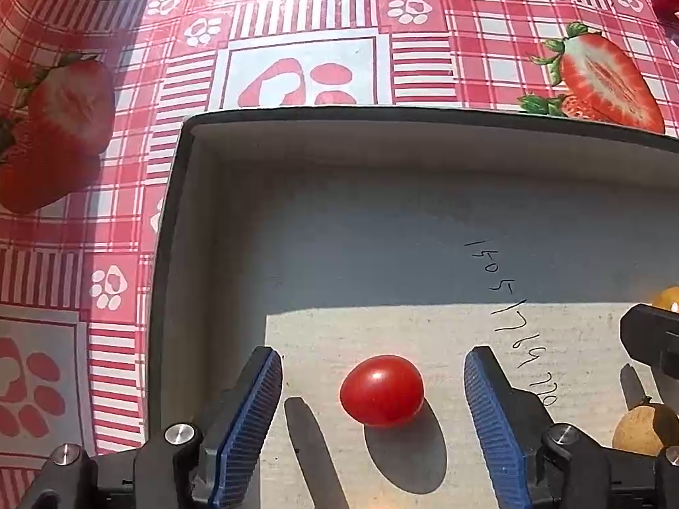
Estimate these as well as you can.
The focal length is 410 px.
> If the tan fruit near <649, 428> and the red tomato near <381, 393> were accidentally swapped, on which side of the tan fruit near <649, 428> would the red tomato near <381, 393> then be, left or right? Answer in JSON.
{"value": "right"}
> In the horizontal range covered by the tan fruit near <649, 428> and the red tomato near <381, 393>, is the red tomato near <381, 393> at the left or right end? Answer in JSON.
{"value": "left"}
